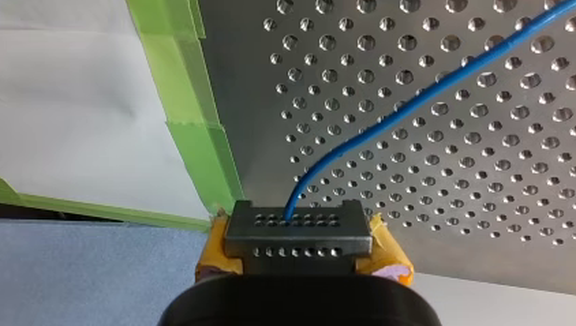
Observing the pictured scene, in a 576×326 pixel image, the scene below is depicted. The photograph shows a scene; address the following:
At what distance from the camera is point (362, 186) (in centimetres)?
29.5

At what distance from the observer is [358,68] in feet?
0.743

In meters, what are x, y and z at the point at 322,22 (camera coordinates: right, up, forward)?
(0.018, 0.072, 0.213)

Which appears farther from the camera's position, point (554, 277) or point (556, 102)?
point (554, 277)

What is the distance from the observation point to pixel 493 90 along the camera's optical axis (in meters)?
0.216

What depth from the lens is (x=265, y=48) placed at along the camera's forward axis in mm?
232

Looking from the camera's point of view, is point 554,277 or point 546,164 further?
point 554,277

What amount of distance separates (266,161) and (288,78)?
0.260 ft

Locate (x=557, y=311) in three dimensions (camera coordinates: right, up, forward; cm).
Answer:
(23.3, -12.9, 35.1)

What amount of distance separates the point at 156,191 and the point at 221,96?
151mm

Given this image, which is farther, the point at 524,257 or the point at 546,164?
the point at 524,257

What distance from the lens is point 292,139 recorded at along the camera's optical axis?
28.2cm

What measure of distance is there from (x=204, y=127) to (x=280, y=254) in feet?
0.622

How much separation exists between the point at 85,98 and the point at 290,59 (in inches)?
6.64

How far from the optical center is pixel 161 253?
455mm

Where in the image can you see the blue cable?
(407,105)

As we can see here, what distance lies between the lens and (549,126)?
0.729 feet

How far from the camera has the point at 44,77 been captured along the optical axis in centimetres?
30.4

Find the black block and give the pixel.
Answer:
(298, 233)
